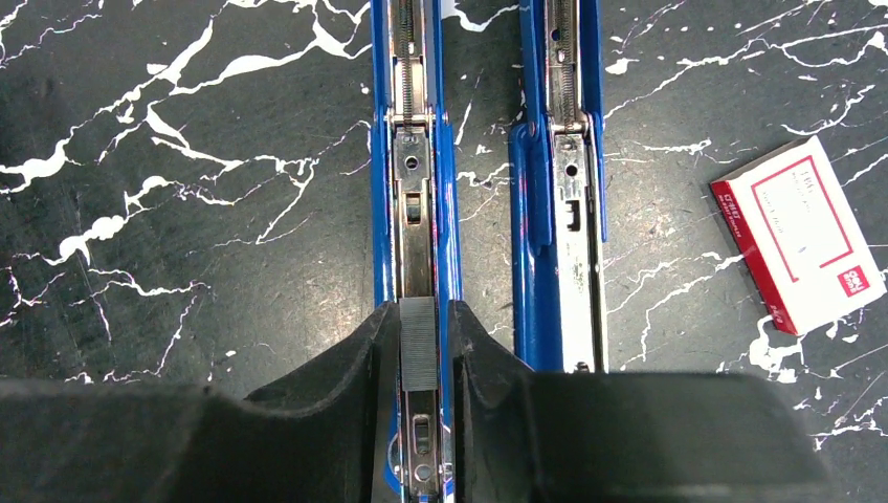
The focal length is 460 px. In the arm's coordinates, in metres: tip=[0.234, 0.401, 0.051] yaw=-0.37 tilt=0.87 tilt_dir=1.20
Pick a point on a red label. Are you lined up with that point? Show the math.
Red label: at (853, 281)
Spot straight below the gripper: (421, 306)
Offset right in the image ≈ 0.168 m
Offset up in the image ≈ 0.007 m
Image right, in the arm's axes = (cos(yaw), sin(yaw)) = (cos(-0.37), sin(-0.37)) = (0.932, -0.362)
Image up, in the arm's axes = (-sin(yaw), cos(yaw)) = (0.362, 0.932)
Move = offset right × image right + offset up × image up = 0.168 × (0.932, -0.362) + 0.007 × (0.362, 0.932) = (0.159, -0.054) m
Goal = tip + move = (0.234, 0.401) + (0.159, -0.054) = (0.393, 0.347) m
Length of the move = √(0.159² + (-0.054)²) = 0.168 m
Lined up (within 0.02 m)? 0.168 ≥ 0.02, so no
